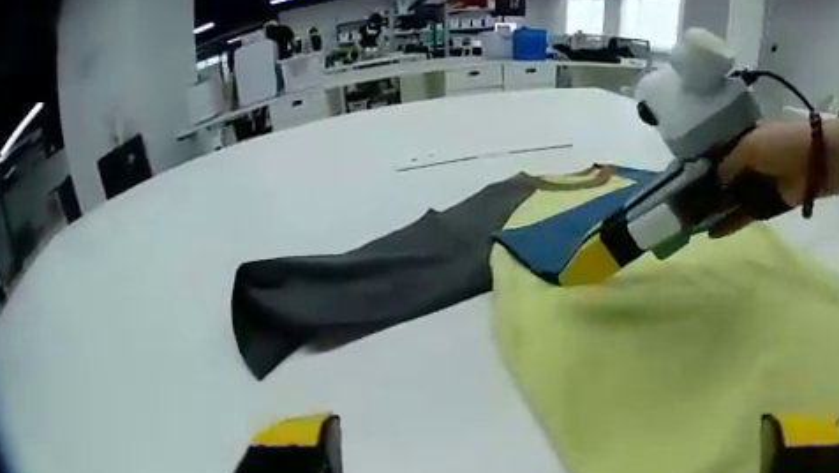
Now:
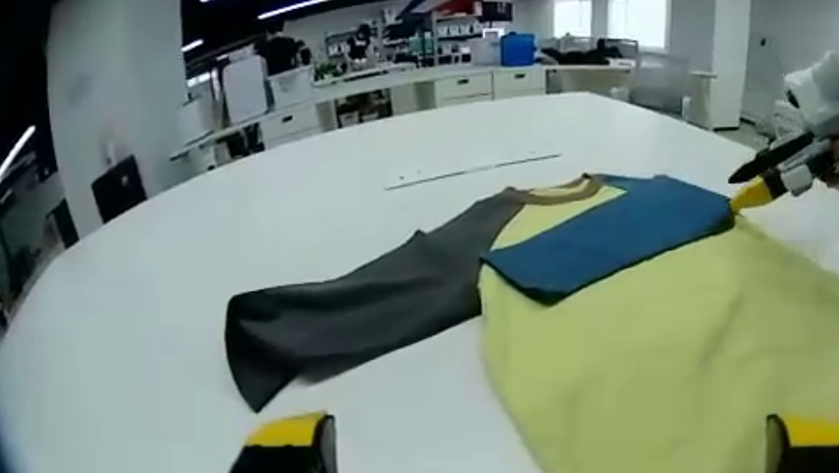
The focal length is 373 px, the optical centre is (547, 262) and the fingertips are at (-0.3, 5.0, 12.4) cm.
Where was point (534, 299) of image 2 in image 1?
[545, 279]
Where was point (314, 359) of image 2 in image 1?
[323, 327]
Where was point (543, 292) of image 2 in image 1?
[554, 273]
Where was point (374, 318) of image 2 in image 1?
[385, 290]
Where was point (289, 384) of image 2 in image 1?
[296, 351]
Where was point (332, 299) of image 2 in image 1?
[342, 270]
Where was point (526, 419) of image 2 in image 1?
[535, 393]
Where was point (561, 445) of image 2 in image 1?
[570, 420]
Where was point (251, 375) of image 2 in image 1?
[256, 341]
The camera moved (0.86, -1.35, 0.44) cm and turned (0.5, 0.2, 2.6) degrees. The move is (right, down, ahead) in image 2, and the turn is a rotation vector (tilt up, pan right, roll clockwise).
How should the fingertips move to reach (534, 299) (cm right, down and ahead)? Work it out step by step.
Same point in image 1: (545, 279)
Lens distortion: small
Corrected for the turn = (545, 279) rotated by (-0.5, -0.2, -2.6) degrees = (545, 282)
Disparity in y = 282 - 299 = -17 px
Pixels from centre = 282 - 262 = 20 px
Depth = (focal length * move down - pixels from centre * move ahead) / disparity = (373 * (-1.35) - 20 * 0.44) / (-17) = (-503.55 - 8.8) / (-17) = -512.35 / (-17) = 30.1 cm
Right of the camera = (x - centre x) * depth / focal length = (534 - 547) * 30.1 / 373 = -1.0 cm
Down from the camera = (y - centre y) * depth / focal length = (299 - 262) * 30.1 / 373 = 3.0 cm
Offset = (right, down, depth) - fingertips = (-1.0, 3.0, 30.1) - (-0.3, 5.0, 12.4) = (-0.7, -2.0, 17.7) cm
Between the fingers? no
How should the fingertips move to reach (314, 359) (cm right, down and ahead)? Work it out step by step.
Same point in image 1: (323, 327)
Lens distortion: too large to triangulate
Depth ~ 22.9 cm
Right of the camera ~ -17.2 cm
Down from the camera ~ 7.1 cm
Offset = (right, down, depth) - fingertips = (-17.2, 7.1, 22.9) - (-0.3, 5.0, 12.4) = (-16.9, 2.1, 10.5) cm
Between the fingers? no
